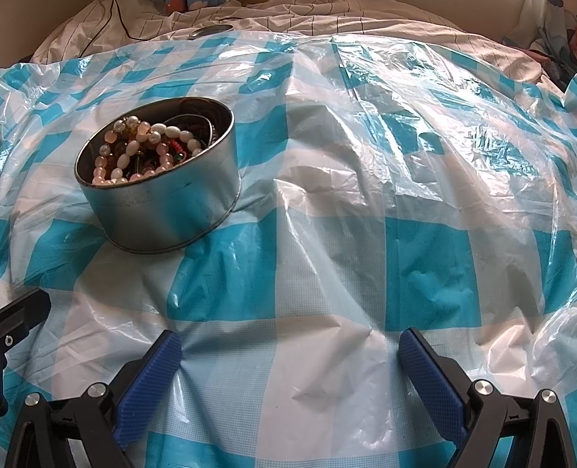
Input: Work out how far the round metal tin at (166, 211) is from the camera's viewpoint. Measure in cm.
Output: 11.8 cm.
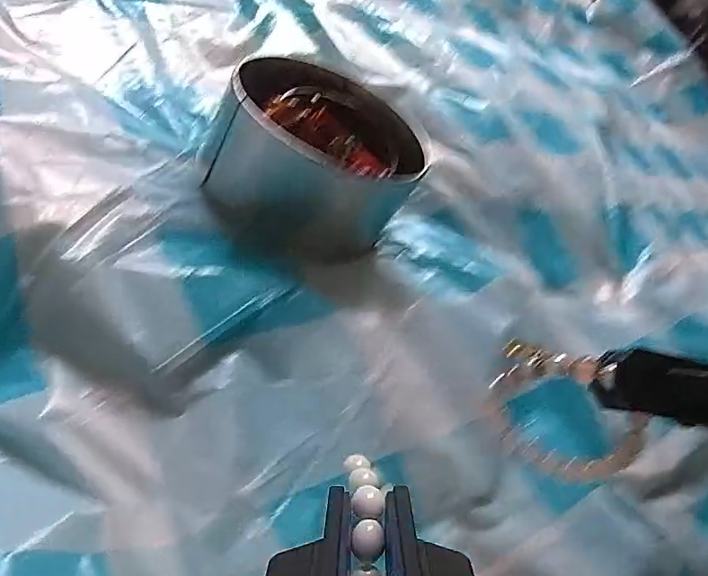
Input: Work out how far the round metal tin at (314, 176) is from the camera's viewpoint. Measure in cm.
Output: 21.2 cm.
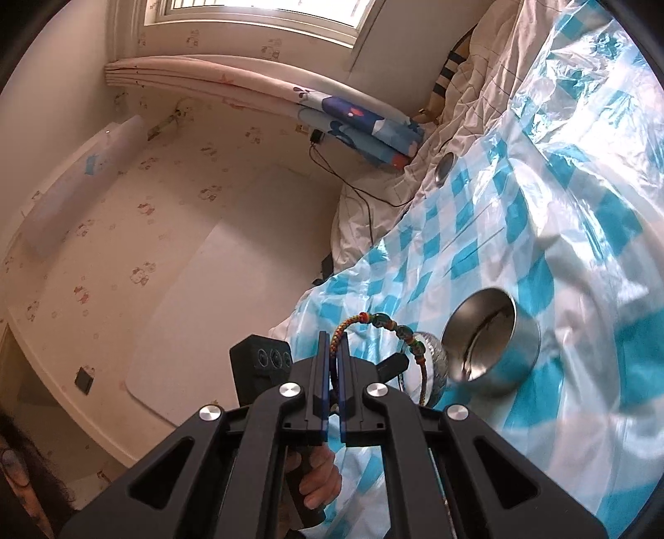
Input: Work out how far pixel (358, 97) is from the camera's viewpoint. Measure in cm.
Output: 75.4 cm.
